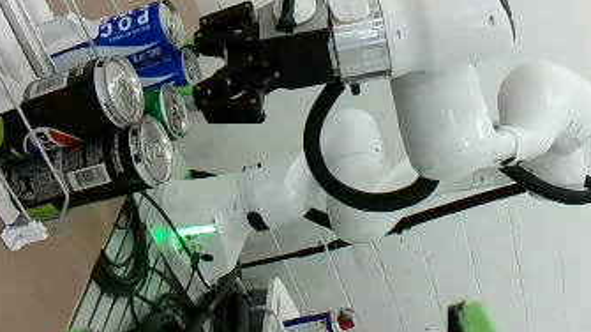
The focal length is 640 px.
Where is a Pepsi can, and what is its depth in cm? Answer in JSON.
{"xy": [83, 101], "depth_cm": 43.6}
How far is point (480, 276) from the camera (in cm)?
249.2
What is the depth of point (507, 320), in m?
2.59
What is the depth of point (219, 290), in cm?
116.6
